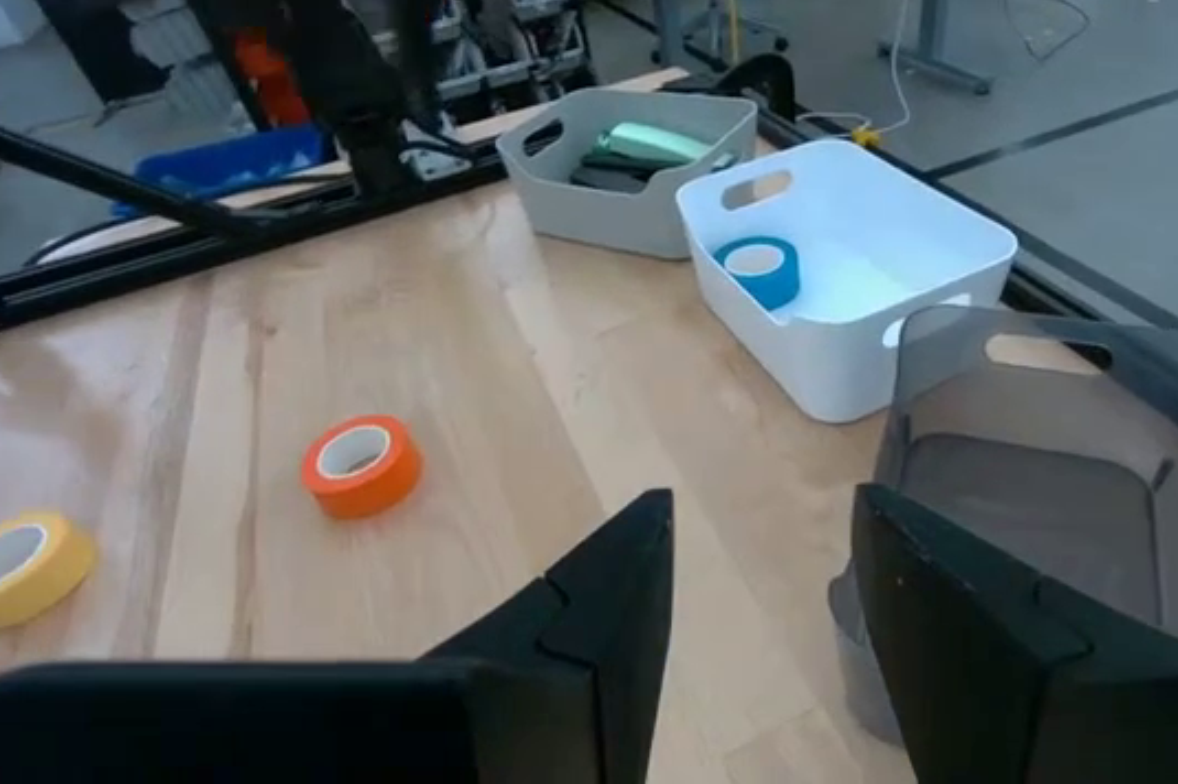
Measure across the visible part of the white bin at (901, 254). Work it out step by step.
Actual size ≈ 15.6 cm
Opposite edges: (740, 338), (909, 176)
Apparent size = sqrt((909 - 740)^2 + (338 - 176)^2) = 234 px
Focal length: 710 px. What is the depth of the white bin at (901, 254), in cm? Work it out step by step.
Distance from the camera = focal length * actual size / apparent size = 710 * 15.6 / 234 = 47.3 cm
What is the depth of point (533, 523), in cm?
39.1
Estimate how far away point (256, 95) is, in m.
2.41
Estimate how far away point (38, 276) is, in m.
0.65
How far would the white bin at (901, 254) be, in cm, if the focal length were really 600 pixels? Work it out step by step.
Distance from the camera = focal length * actual size / apparent size = 600 * 15.6 / 234 = 40.0 cm
